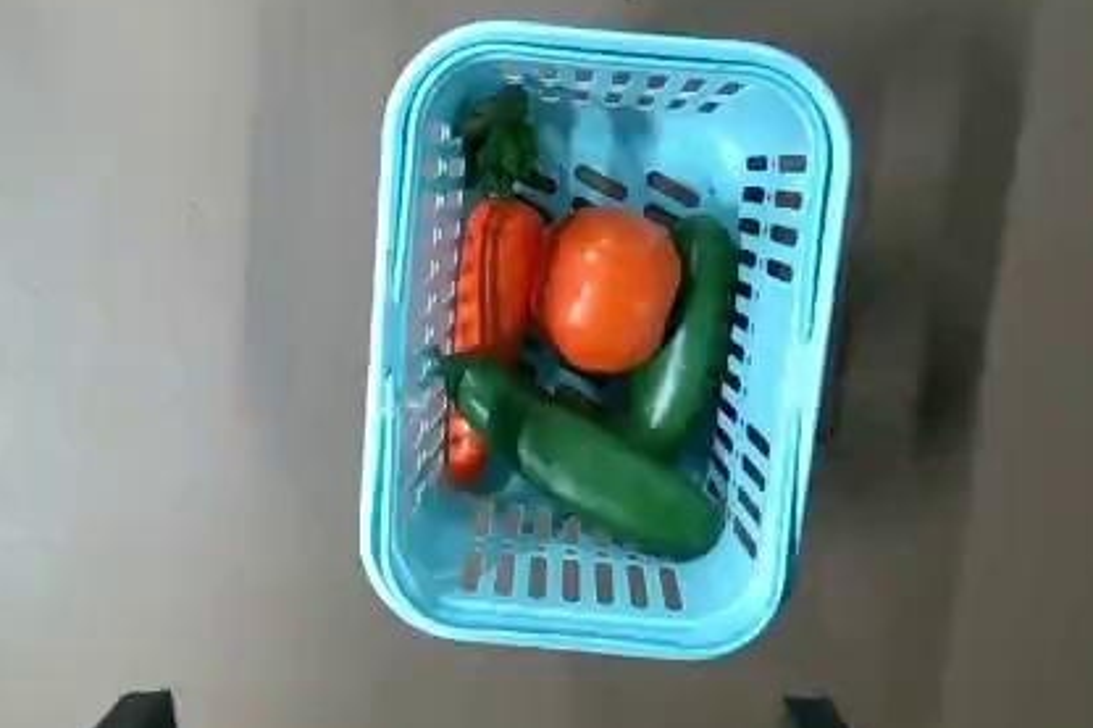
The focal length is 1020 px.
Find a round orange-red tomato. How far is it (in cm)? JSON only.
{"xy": [608, 287], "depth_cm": 52.0}
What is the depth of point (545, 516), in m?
0.581
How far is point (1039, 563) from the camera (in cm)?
61.7
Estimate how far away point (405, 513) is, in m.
0.502
